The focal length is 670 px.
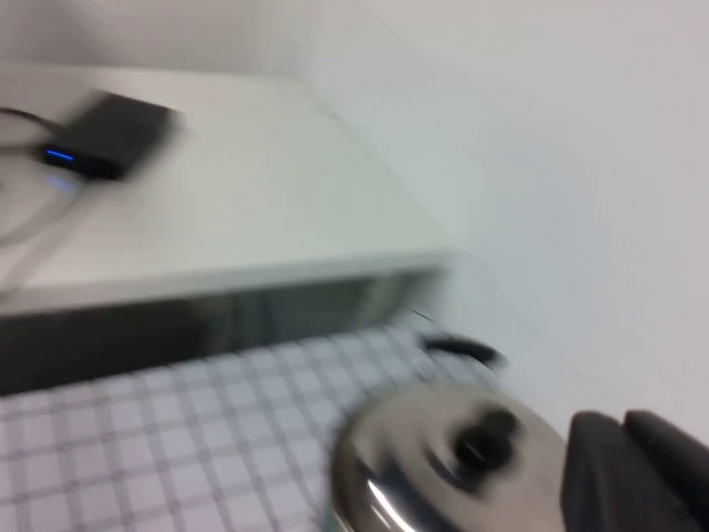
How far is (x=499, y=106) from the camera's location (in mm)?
791

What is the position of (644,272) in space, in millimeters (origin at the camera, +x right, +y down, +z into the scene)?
(277, -8, 644)

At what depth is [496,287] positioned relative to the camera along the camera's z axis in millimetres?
832

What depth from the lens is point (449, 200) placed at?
35.32 inches

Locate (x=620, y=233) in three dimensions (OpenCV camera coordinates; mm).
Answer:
(262, -46, 661)

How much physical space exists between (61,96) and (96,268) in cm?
44.2

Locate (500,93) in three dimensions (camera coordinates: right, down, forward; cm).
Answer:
(17.2, -21.8, 78.6)

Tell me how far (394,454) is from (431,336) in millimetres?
387

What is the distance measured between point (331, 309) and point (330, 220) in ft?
0.61

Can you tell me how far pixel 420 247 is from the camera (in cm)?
89.8

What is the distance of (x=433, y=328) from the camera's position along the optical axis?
0.89 m

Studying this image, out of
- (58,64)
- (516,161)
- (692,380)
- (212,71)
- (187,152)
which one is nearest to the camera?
(692,380)

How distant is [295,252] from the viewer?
2.697 ft

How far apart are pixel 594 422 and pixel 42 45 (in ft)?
4.28

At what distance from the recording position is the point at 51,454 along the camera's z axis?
605 millimetres

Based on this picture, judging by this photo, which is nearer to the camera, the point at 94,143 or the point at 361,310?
the point at 94,143

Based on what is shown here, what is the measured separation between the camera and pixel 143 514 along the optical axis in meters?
0.58

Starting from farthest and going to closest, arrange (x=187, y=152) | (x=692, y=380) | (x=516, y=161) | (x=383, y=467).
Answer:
1. (x=187, y=152)
2. (x=516, y=161)
3. (x=692, y=380)
4. (x=383, y=467)

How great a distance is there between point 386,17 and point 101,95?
1.392 ft

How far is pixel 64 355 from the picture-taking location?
789mm

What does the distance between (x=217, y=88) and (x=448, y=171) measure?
48.9cm

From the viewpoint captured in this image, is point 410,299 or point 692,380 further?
point 410,299

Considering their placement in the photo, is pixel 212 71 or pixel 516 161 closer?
pixel 516 161
